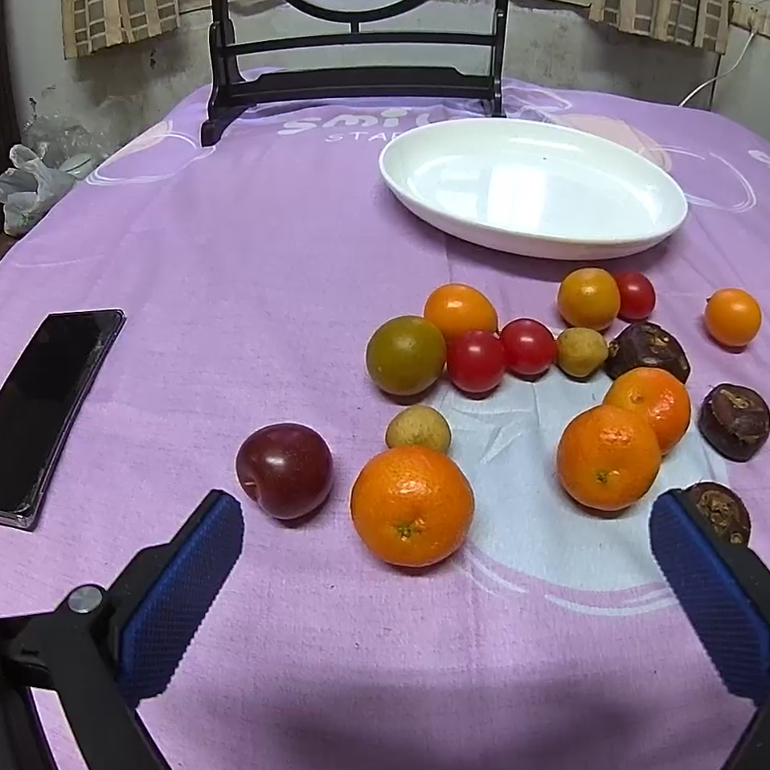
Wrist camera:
Question: To keep the black phone at (60, 353) from colliding with the large orange at (409, 501), which sideways direction in the image should it not be moved, right or left?
(A) left (B) right
Answer: B

Question: Is the x-value of the dark red fruit at (284, 461) larger than that of the large orange at (409, 501) in the image?
(A) no (B) yes
Answer: A

Question: Which side of the image centre has room free of the dark brown bristly fruit at (735, 422), right or left?
(A) right (B) left
Answer: B

Question: Which way should the gripper drift, right or left, to bump into the black phone at (60, 353)?
(A) right (B) left
Answer: B

Question: If the image were flipped so that left becomes right, which side of the dark brown bristly fruit at (735, 422) would the dark red fruit at (284, 461) be on, right or left?
(A) left (B) right
Answer: B

Question: Because of the white oval plate at (516, 186), which side of the frame is the safe lane, left or right?
(A) left (B) right
Answer: A

